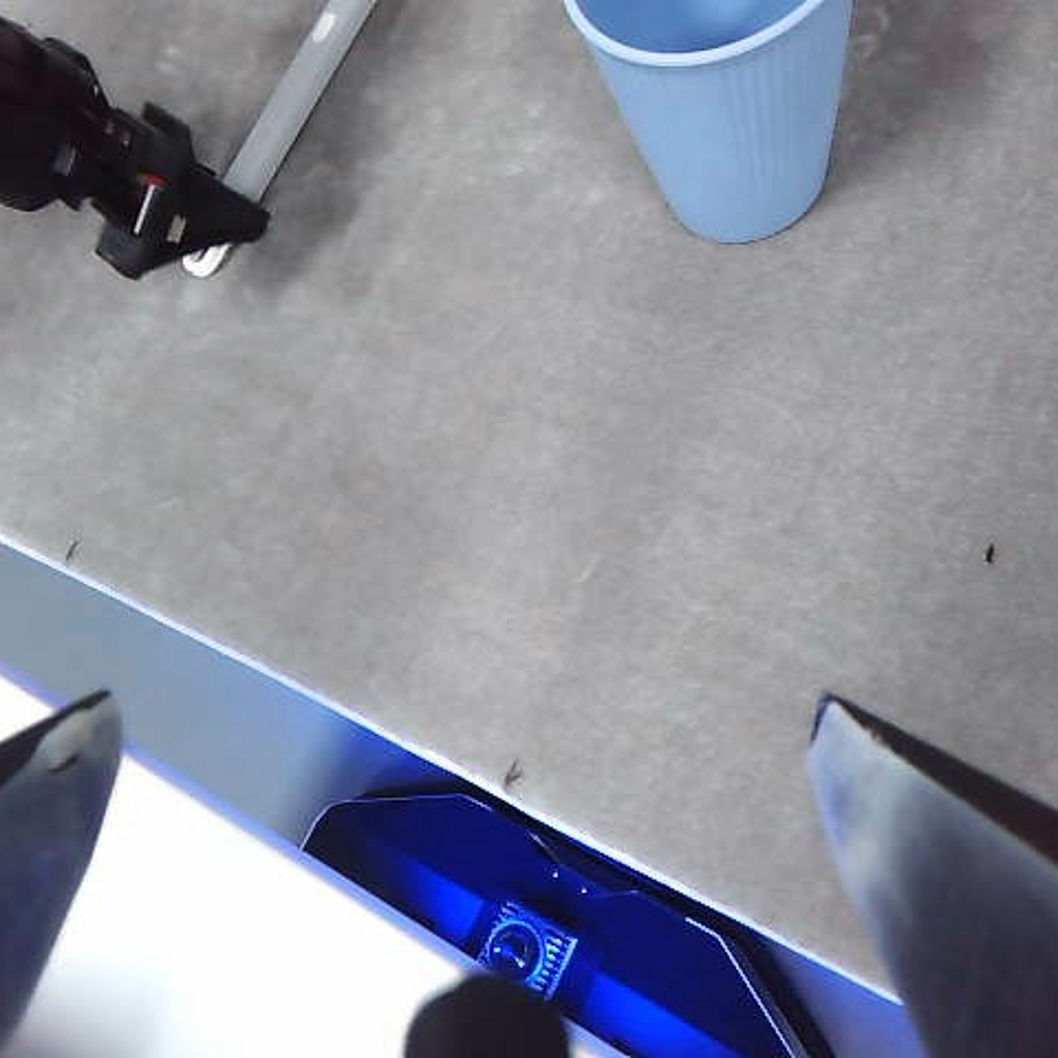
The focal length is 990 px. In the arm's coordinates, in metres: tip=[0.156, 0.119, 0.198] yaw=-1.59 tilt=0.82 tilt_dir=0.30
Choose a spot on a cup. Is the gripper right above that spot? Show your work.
Cup: pixel (732, 113)
Going straight down, the gripper lands at: (668, 844)
Offset right in the picture ≈ 0.043 m
Offset up in the picture ≈ 0.190 m
Picture right, in the arm's axes = (cos(yaw), sin(yaw)) = (cos(-1.59), sin(-1.59)) = (-0.019, -1.000)
Picture up, in the arm's axes = (-sin(yaw), cos(yaw)) = (1.000, -0.019)
Move = offset right · picture right + offset up · picture up = 0.043 · (-0.019, -1.000) + 0.190 · (1.000, -0.019) = (0.189, -0.047) m
New position = tip + move = (0.156, 0.119) + (0.189, -0.047) = (0.345, 0.072) m
Distance to move = √(0.189² + (-0.047)²) = 0.195 m
Lined up (within 0.02 m)? 0.195 ≥ 0.02, so no
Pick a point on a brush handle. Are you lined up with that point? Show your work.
Brush handle: pixel (298, 91)
Going straight down, the gripper lands at: (668, 844)
Offset right in the picture ≈ -0.139 m
Offset up in the picture ≈ 0.323 m
Picture right, in the arm's axes = (cos(yaw), sin(yaw)) = (cos(-1.59), sin(-1.59)) = (-0.019, -1.000)
Picture up, in the arm's axes = (-sin(yaw), cos(yaw)) = (1.000, -0.019)
Move = offset right · picture right + offset up · picture up = -0.139 · (-0.019, -1.000) + 0.323 · (1.000, -0.019) = (0.326, 0.133) m
New position = tip + move = (0.156, 0.119) + (0.326, 0.133) = (0.482, 0.252) m
Distance to move = √(0.326² + 0.133²) = 0.352 m
Lined up (within 0.02 m)? 0.352 ≥ 0.02, so no
